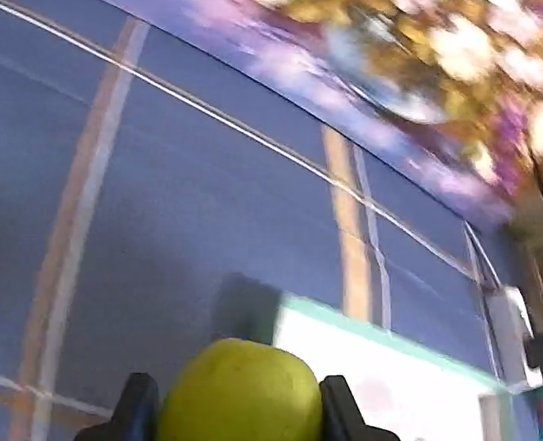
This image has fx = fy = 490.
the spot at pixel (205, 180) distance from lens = 31.7 cm
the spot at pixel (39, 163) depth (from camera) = 24.2 cm
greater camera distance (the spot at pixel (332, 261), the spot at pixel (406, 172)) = the spot at pixel (406, 172)
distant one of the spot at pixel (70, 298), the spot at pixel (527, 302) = the spot at pixel (527, 302)
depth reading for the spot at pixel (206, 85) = 36.8 cm
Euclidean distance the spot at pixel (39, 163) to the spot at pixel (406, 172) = 38.8 cm
